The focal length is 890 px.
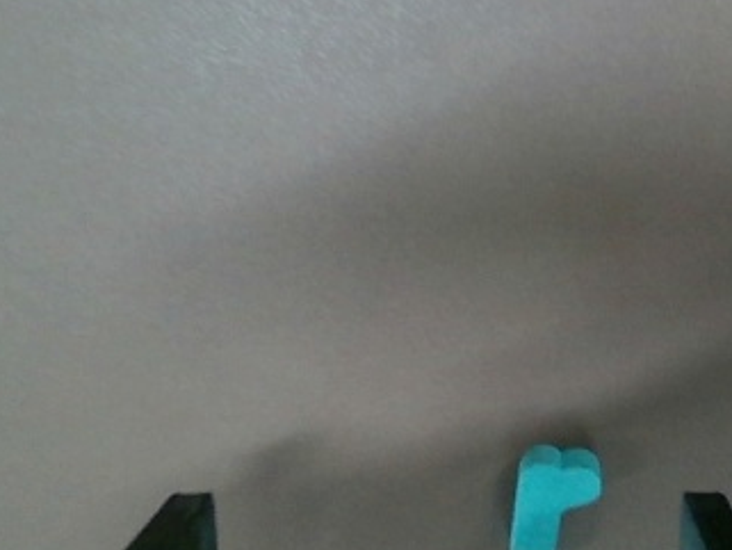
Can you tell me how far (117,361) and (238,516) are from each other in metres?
0.041

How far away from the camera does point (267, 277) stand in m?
0.182

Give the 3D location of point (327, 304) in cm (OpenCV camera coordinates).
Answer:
(-0.7, 0.6, 18.2)

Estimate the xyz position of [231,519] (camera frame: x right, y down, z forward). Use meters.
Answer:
(-0.027, 0.050, 0.195)

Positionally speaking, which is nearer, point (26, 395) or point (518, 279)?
point (518, 279)

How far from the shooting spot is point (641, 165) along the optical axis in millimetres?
166

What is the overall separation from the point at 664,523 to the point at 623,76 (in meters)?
0.093

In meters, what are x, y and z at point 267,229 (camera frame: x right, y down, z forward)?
(-0.019, -0.009, 0.180)

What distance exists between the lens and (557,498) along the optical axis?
0.578 ft

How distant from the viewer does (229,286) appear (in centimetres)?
18.4

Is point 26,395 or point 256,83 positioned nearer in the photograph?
point 256,83

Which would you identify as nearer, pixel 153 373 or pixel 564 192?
pixel 564 192

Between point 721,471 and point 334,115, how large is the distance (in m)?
0.107

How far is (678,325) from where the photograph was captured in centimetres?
17.2

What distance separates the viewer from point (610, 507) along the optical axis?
0.599 ft

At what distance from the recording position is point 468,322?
0.178 m

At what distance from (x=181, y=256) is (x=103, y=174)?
0.022 metres

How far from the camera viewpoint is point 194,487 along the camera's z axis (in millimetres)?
195

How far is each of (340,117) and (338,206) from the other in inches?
0.69

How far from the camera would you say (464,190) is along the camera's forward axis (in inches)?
6.79

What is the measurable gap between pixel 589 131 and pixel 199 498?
96 mm
